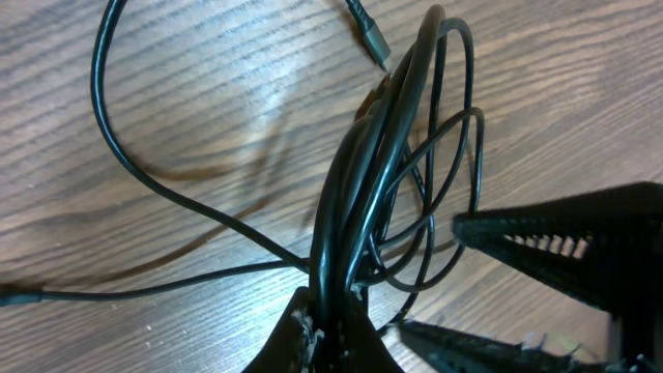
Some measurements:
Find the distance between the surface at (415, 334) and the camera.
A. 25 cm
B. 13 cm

B

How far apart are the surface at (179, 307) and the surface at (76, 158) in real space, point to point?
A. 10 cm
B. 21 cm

A

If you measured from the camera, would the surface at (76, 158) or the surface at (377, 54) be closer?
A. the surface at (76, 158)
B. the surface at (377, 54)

A

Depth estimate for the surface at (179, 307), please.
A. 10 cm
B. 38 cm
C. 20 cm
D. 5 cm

C

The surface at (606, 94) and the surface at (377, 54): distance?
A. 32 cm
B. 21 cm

B

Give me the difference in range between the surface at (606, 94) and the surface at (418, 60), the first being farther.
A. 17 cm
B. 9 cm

A

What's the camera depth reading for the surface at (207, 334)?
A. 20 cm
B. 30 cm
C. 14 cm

A

